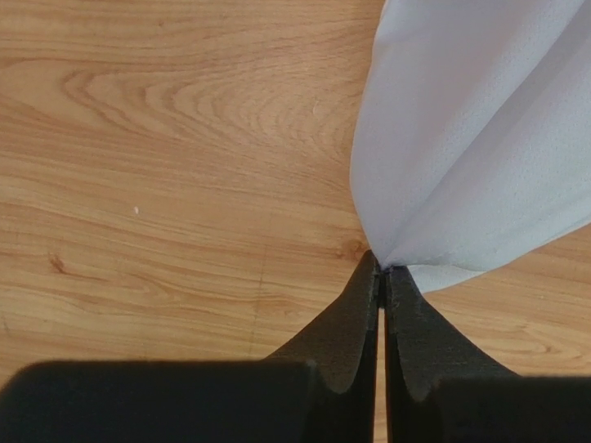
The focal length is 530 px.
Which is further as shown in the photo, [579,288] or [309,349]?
[579,288]

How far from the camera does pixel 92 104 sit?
0.726 feet

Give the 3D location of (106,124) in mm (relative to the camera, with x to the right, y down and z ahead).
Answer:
(-73, -39, 224)

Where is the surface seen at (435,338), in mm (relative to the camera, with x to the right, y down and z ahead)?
(23, 19, 85)

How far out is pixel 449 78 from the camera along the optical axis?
0.594ft

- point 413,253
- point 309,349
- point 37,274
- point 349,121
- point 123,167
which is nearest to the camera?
point 309,349

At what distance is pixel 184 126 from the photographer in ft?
0.719

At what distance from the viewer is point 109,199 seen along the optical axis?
0.236 m

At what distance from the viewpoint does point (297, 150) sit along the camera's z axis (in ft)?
0.708

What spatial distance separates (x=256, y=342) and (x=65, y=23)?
0.500 feet

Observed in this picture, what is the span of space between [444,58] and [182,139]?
108 millimetres

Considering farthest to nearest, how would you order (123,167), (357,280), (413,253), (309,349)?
(123,167) → (413,253) → (357,280) → (309,349)

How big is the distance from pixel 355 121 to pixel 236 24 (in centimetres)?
5.7

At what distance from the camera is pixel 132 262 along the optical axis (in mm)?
246

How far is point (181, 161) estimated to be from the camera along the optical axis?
22.5cm

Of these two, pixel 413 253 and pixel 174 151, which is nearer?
pixel 413 253

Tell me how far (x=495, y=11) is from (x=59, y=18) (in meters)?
0.161

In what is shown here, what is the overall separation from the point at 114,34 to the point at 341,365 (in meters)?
0.178

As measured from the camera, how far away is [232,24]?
20.1cm

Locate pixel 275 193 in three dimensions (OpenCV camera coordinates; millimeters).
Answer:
(-8, -12, 224)

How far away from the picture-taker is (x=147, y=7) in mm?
204

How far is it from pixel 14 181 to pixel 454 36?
0.187 m
